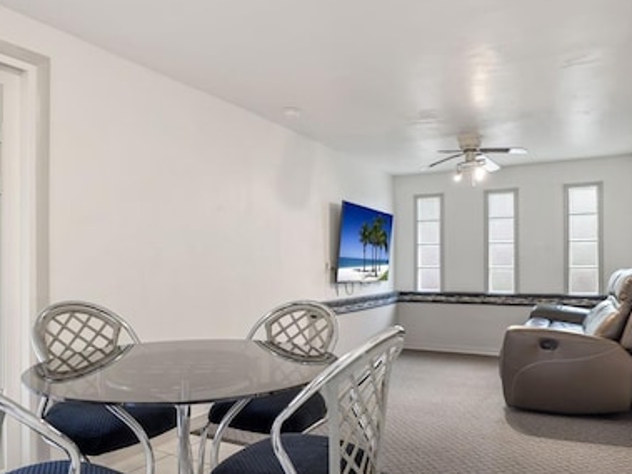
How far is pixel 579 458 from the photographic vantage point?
9.73ft

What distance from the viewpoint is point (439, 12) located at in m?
2.55

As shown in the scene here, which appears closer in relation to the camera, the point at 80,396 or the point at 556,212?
the point at 80,396

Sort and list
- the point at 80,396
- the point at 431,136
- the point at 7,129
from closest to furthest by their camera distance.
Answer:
the point at 80,396 < the point at 7,129 < the point at 431,136

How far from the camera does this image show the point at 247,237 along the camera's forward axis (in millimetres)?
4178

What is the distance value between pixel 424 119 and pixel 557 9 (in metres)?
1.94

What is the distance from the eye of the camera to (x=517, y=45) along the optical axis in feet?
9.61

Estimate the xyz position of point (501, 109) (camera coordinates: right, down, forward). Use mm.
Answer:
(1475, -1007, 4113)

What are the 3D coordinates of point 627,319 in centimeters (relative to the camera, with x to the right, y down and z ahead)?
(226, 60, 365)

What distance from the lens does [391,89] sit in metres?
3.68

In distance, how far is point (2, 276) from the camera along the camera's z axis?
259 cm

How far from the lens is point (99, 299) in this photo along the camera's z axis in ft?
9.49

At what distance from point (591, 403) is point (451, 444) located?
1242mm

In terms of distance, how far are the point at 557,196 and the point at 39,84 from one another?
565 cm

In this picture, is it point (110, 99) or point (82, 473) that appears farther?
point (110, 99)

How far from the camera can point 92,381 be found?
1704 mm

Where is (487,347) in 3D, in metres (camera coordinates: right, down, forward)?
(2.19, 1.42, 6.42)

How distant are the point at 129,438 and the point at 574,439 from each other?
2787mm

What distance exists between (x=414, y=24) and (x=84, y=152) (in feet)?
6.22

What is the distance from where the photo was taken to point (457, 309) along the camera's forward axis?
6645 mm

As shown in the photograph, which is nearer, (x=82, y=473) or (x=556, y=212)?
(x=82, y=473)

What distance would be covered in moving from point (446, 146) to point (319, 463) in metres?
4.37

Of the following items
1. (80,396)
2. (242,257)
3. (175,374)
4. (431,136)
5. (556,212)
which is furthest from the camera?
(556,212)
